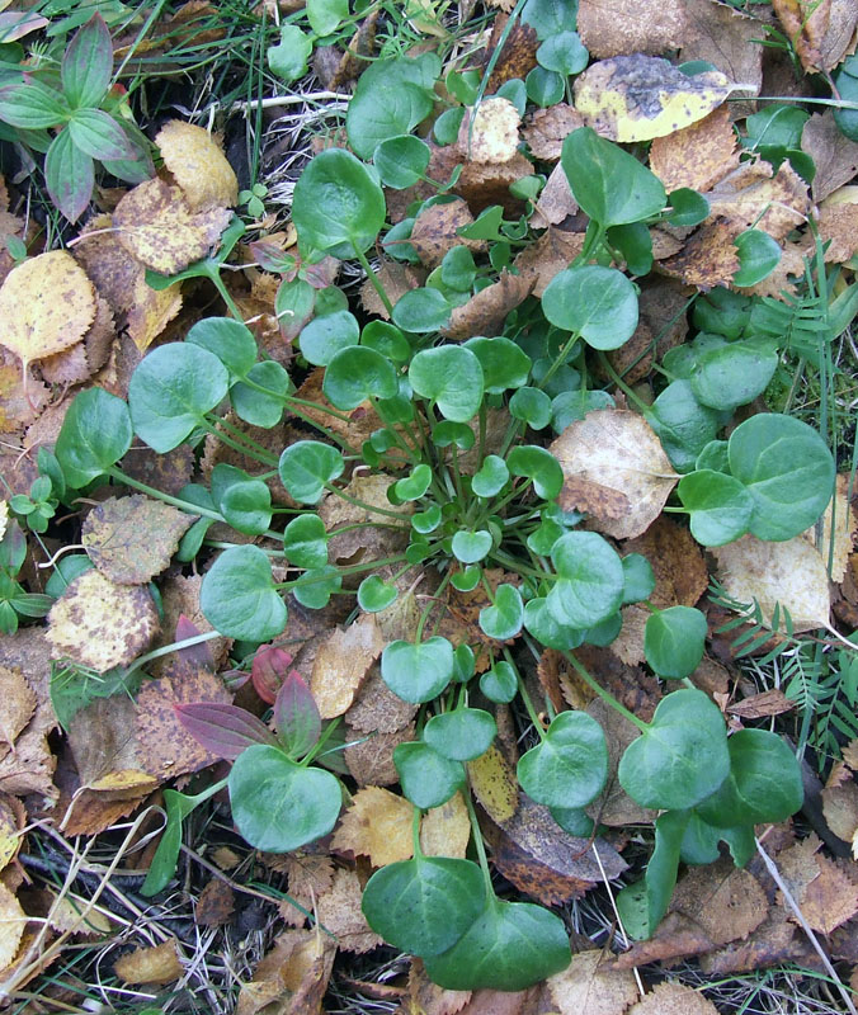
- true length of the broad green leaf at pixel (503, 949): 3.9 centimeters
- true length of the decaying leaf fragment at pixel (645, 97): 4.5 centimeters
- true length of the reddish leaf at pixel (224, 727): 2.9 centimeters
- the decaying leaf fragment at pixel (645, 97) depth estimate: 36.9 centimeters
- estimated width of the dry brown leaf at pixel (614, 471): 3.2 centimeters
